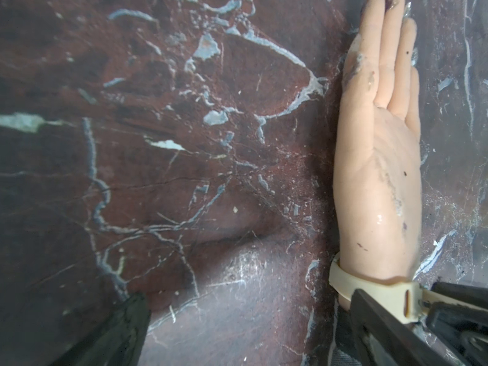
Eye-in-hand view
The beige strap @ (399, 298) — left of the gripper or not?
no
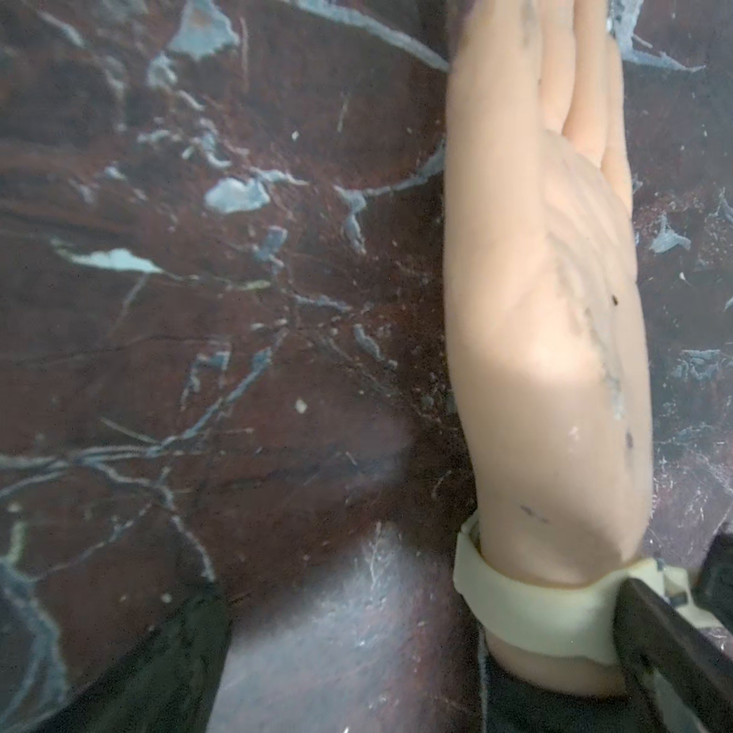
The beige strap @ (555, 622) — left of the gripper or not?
no
